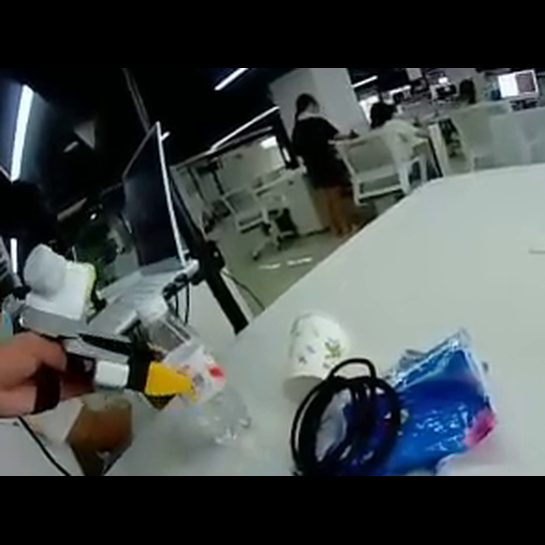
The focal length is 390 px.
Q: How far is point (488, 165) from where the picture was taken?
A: 233 cm
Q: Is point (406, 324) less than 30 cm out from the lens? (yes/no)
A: no
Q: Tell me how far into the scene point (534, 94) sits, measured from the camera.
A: 254 cm
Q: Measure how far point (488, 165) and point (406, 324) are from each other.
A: 241 cm
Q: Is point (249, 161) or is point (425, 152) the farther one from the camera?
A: point (249, 161)
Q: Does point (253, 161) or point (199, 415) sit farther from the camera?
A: point (253, 161)
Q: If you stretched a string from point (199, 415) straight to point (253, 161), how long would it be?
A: 554 cm
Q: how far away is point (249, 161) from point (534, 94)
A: 393 cm
